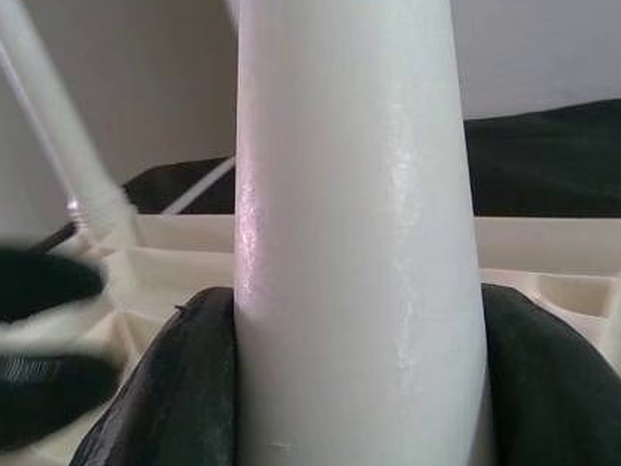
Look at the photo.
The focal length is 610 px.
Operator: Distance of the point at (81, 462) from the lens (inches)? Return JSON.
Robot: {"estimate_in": 2.4}
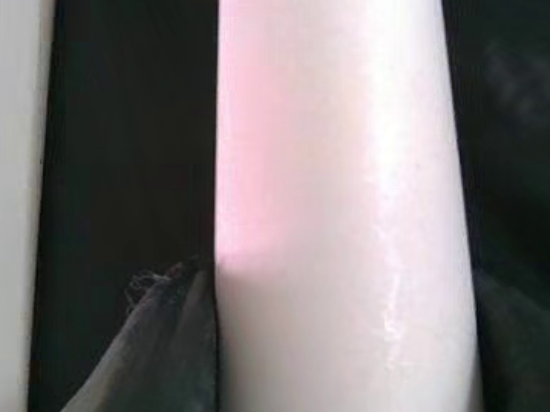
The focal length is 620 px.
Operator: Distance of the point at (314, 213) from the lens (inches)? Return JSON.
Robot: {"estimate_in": 3.0}
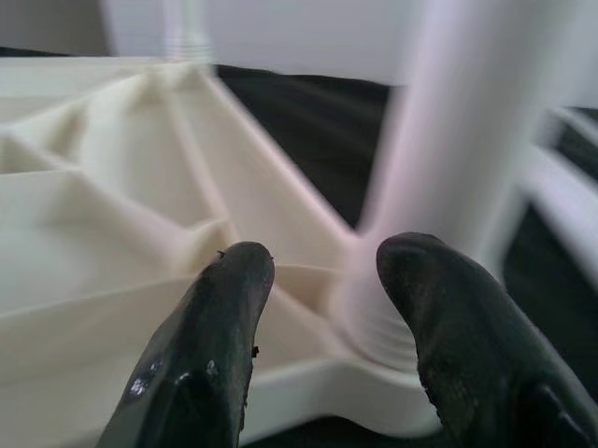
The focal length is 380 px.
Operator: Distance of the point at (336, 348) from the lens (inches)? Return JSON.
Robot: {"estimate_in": 4.9}
